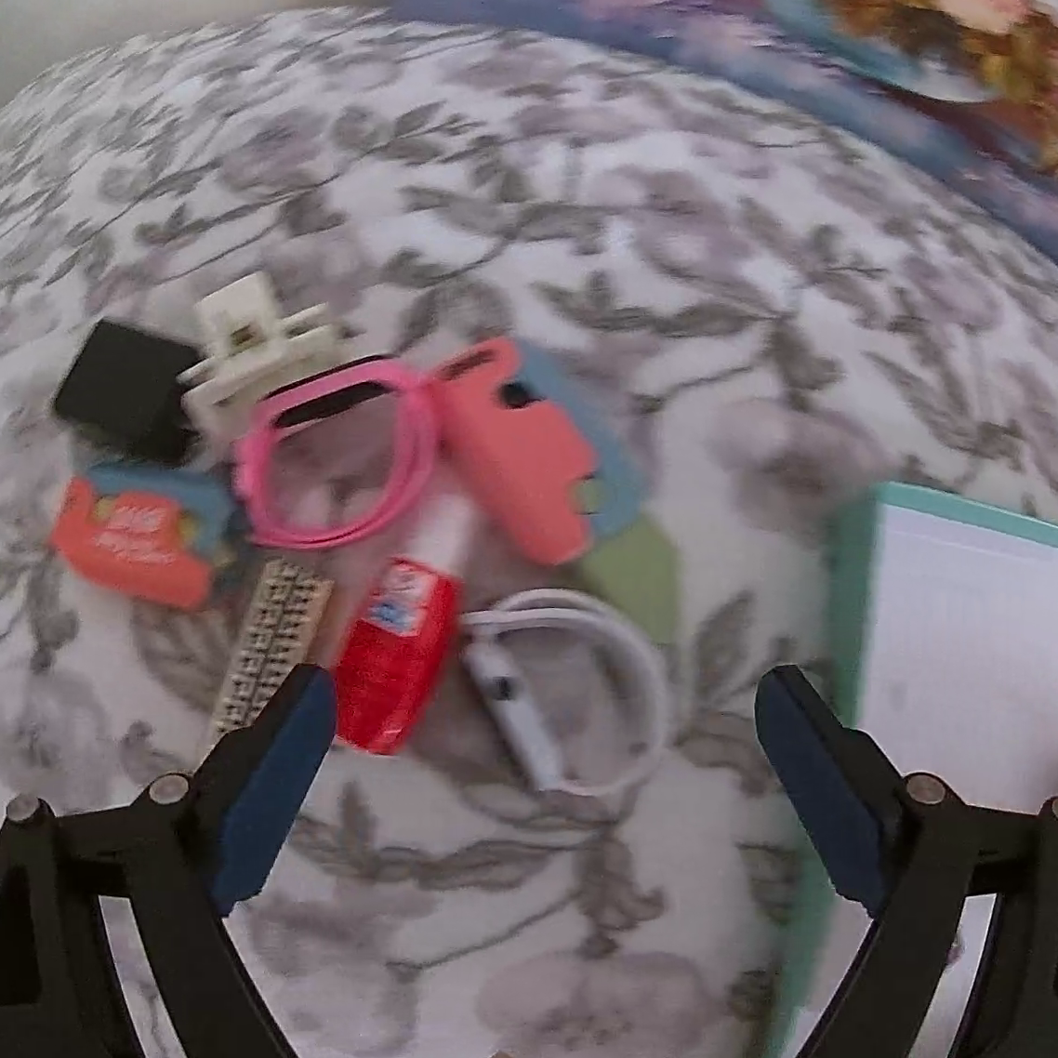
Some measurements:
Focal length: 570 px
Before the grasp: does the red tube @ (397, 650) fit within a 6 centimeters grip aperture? Yes.
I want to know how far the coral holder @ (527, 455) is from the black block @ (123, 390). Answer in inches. 5.4 inches.
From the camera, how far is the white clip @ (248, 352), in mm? 141 millimeters.
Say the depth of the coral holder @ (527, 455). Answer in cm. 15.9 centimeters.
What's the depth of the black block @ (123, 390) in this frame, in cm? 15.0 centimeters.
